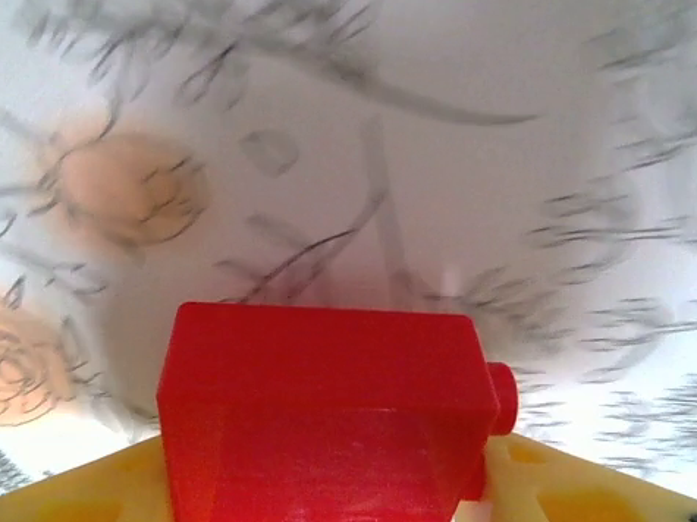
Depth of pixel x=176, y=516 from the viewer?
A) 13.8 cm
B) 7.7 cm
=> B)
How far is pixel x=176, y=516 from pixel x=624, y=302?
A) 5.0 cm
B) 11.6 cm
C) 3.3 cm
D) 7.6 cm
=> D)
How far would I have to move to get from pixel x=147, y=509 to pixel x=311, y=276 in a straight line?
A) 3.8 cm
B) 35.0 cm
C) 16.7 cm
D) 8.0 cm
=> A)
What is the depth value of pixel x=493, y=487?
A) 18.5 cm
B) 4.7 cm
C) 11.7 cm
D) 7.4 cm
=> D)
